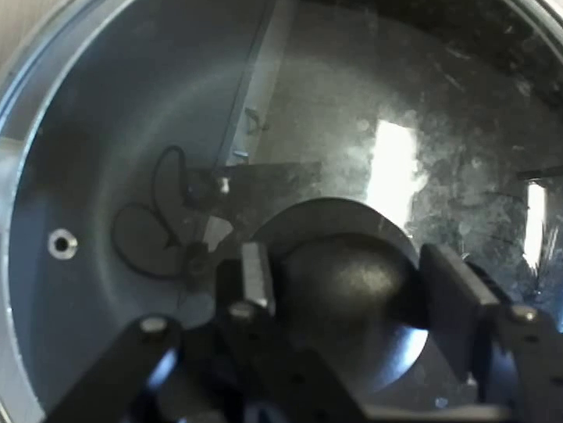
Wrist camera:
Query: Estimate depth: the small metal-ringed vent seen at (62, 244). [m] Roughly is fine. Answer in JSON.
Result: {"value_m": 0.20}
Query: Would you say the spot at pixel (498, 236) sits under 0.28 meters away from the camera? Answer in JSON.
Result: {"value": true}
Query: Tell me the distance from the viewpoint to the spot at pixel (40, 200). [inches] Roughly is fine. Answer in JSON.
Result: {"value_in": 8}
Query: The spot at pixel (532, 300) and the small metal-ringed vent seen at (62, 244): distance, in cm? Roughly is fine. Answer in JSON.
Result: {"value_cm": 17}
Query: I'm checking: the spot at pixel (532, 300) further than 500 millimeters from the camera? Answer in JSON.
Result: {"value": false}
